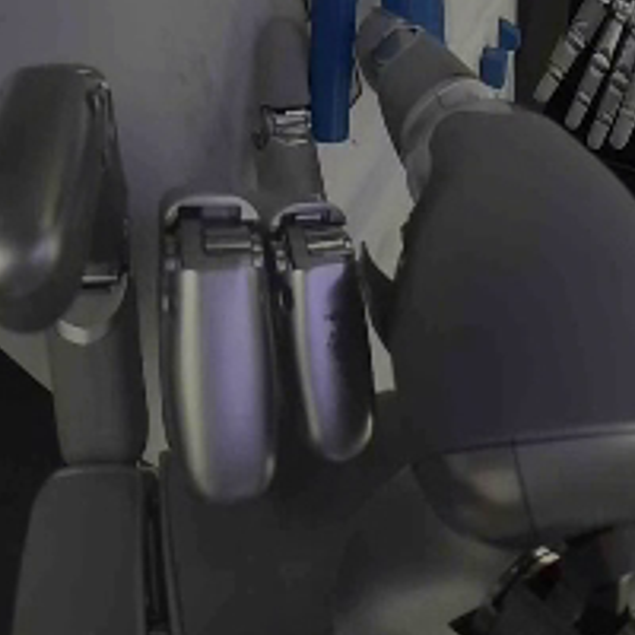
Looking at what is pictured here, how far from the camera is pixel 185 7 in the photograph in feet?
0.326

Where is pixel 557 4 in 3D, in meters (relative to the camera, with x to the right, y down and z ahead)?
(0.317, -0.314, 0.429)

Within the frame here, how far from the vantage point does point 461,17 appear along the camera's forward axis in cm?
21.2

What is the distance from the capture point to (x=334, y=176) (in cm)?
17.7

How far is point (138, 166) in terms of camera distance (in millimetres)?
110

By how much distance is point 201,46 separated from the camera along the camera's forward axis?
0.109 metres

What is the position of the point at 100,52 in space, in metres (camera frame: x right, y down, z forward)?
(-0.055, -0.047, 0.088)

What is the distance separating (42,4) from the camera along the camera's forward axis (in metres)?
0.073

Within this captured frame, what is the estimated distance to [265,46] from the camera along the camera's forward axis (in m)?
0.120

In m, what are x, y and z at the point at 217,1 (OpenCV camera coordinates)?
(-0.031, -0.070, 0.105)

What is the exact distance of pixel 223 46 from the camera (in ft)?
0.374

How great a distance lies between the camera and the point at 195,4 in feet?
0.331
